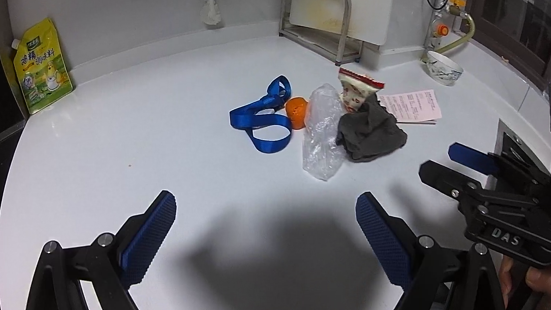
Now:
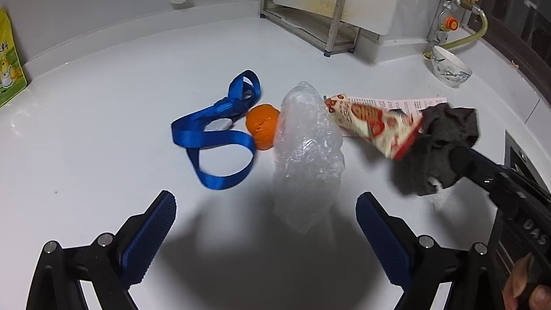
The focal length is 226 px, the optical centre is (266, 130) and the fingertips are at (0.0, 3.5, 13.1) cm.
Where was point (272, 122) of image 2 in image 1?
[303, 107]
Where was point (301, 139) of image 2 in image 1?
[322, 117]
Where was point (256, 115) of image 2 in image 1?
[292, 103]
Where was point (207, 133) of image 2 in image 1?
[258, 116]
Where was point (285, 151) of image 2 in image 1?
[312, 125]
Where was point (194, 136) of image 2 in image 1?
[249, 119]
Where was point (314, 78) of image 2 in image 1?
[329, 82]
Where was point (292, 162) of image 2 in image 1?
[317, 131]
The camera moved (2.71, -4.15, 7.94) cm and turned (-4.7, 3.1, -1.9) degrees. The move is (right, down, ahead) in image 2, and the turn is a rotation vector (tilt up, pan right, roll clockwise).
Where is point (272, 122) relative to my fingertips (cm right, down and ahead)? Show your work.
In image 1: (303, 107)
Lens distortion: small
Corrected for the turn = (303, 107) rotated by (4.7, -3.1, 1.9) degrees = (292, 89)
Shift in y = 89 - 122 = -33 px
Pixels from centre = 89 - 130 = -41 px
Depth = (focal length · move down - pixels from centre · move ahead) / shift = (226 · (-4.15) - (-41) · 7.94) / (-33) = (-937.9 - (-325.54)) / (-33) = -612.36 / (-33) = 18.6 cm
Right of the camera = (x - centre x) · depth / focal length = (272 - 266) · 18.6 / 226 = 0.5 cm
Down from the camera = (y - centre y) · depth / focal length = (122 - 130) · 18.6 / 226 = -0.7 cm
From the fingertips = (right, down, depth) - fingertips = (0.5, -0.7, 18.6) - (0.0, 3.5, 13.1) = (0.5, -4.2, 5.5) cm
Would closing now pinch that exact spot? no
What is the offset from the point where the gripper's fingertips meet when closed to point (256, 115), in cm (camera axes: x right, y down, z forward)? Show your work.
In image 1: (292, 103)
Lens distortion: small
Corrected for the turn = (292, 103) rotated by (4.7, -3.1, 1.9) degrees = (281, 85)
Shift in y = 85 - 115 = -30 px
Pixels from centre = 85 - 130 = -45 px
Depth = (focal length · move down - pixels from centre · move ahead) / shift = (226 · (-4.15) - (-45) · 7.94) / (-30) = (-937.9 - (-357.3)) / (-30) = -580.6 / (-30) = 19.4 cm
Right of the camera = (x - centre x) · depth / focal length = (256 - 266) · 19.4 / 226 = -0.9 cm
Down from the camera = (y - centre y) · depth / focal length = (115 - 130) · 19.4 / 226 = -1.3 cm
From the fingertips = (right, down, depth) - fingertips = (-0.9, -1.3, 19.4) - (0.0, 3.5, 13.1) = (-0.9, -4.8, 6.3) cm
Would closing now pinch that exact spot? no
